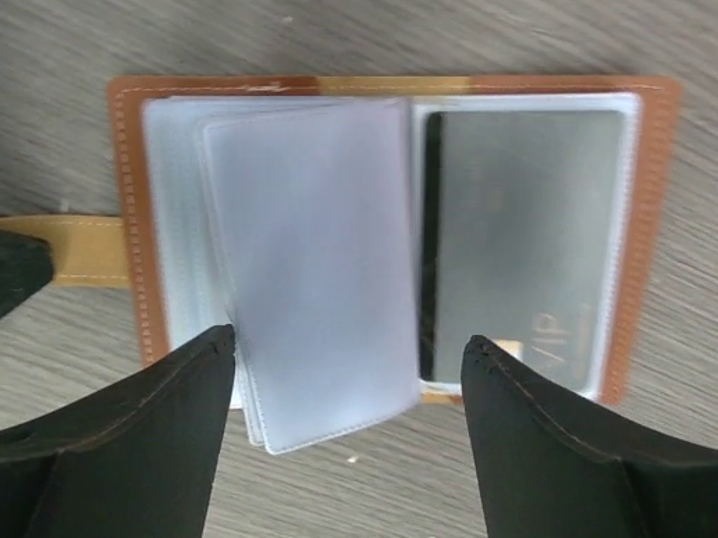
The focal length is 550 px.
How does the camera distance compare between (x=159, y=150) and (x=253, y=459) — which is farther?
(x=253, y=459)

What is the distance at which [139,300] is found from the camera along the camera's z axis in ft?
0.540

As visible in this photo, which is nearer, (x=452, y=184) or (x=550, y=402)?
(x=550, y=402)

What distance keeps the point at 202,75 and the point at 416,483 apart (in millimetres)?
157

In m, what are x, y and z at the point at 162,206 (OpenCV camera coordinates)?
(-0.056, -0.018, 0.154)

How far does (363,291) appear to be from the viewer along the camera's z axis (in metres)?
0.158

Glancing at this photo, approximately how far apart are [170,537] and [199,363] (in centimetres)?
3.5

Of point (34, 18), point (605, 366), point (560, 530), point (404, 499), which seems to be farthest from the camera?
point (404, 499)

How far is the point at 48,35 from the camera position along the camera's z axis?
14.7 cm

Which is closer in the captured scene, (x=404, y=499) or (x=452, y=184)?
(x=452, y=184)

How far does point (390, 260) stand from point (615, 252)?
68 mm

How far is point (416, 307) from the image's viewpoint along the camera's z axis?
0.545 feet

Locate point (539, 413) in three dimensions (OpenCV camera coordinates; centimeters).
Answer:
(3.0, 2.4, 9.0)

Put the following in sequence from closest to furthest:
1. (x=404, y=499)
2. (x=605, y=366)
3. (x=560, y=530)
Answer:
(x=560, y=530) → (x=605, y=366) → (x=404, y=499)

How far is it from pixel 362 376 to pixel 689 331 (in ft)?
0.392

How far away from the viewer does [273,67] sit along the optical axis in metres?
0.155

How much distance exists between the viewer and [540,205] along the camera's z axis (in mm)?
157

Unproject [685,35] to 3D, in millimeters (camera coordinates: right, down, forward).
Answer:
(97, -70, 162)

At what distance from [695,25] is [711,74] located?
1.6cm

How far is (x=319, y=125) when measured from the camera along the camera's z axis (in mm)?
144

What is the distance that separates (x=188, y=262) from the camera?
0.158 meters

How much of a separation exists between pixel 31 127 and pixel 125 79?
31 mm

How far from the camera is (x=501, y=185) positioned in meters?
0.156
